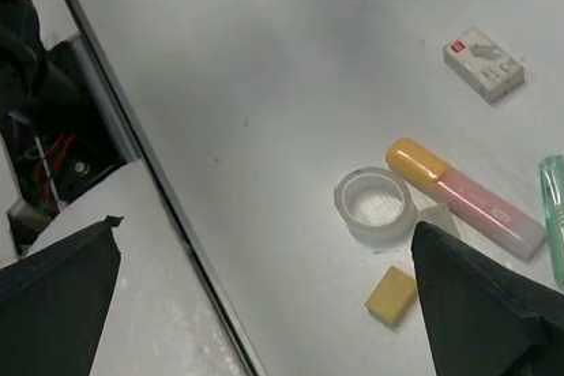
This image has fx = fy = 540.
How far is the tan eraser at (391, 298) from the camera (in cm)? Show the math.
Real size ≈ 3.3 cm
Endpoints: (378, 318), (407, 275)
Size in the image = √((407 - 378)² + (318 - 275)²) = 52 px
Depth = focal length · real size / size in the image = 540 · 3.3 / 52 = 34.3 cm
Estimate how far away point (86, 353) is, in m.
0.13
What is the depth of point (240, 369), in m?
0.36
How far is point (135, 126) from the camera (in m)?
0.51
